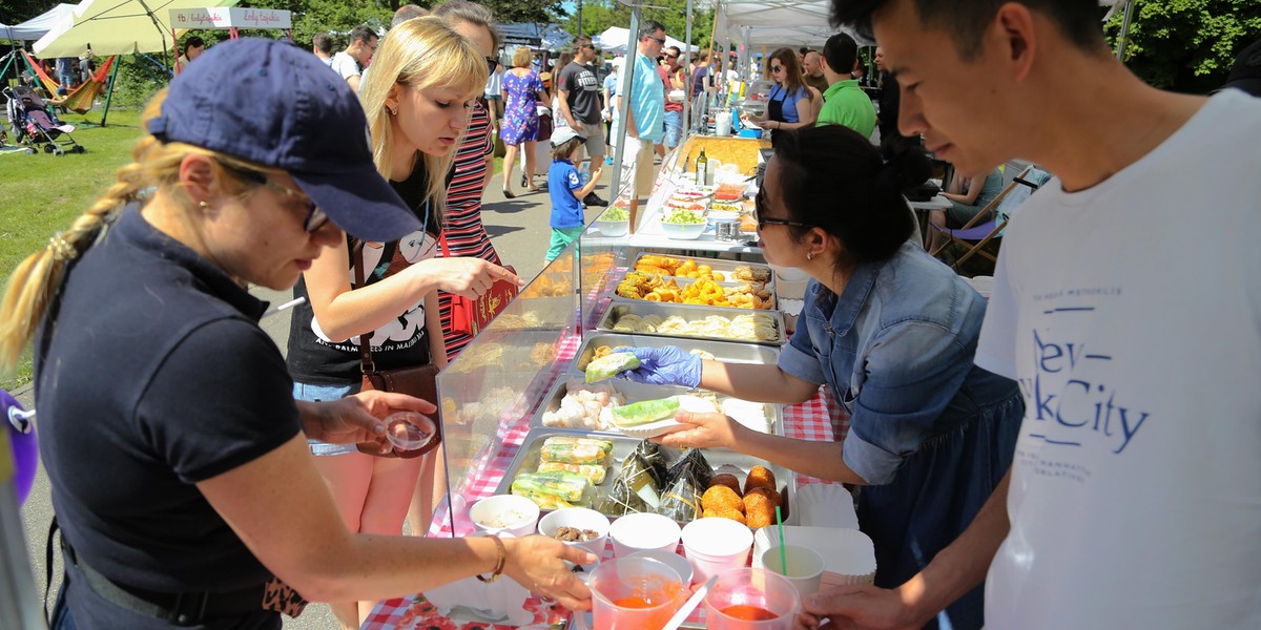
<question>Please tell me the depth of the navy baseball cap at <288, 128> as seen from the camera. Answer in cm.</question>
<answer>Looks like 86cm.</answer>
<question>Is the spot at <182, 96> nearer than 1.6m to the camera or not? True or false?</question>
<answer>True</answer>
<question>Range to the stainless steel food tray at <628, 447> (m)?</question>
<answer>About 1.68m from the camera.</answer>
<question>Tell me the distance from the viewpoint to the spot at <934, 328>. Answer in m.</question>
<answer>Maybe 1.29m.</answer>
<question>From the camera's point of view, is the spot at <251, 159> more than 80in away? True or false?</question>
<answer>False</answer>
